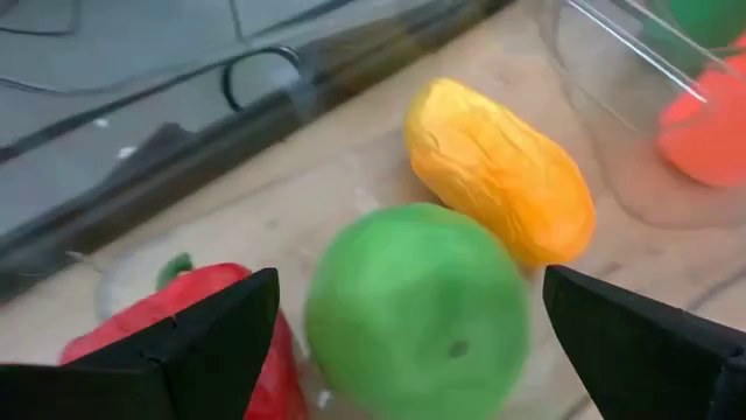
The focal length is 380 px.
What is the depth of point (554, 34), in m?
0.305
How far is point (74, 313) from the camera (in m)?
0.174
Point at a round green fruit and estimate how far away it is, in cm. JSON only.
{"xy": [415, 309], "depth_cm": 11.0}
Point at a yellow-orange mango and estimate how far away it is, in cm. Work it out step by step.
Pixel: (501, 169)
Endpoints: (411, 101), (588, 244)
Span in the image = sqrt((588 - 411)**2 + (244 - 101)**2) = 228 px
Physical span ~ 10.8 cm
Distance = focal length * physical span / span in the image = 380 * 10.8 / 228 = 18.0 cm
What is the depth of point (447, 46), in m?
0.286
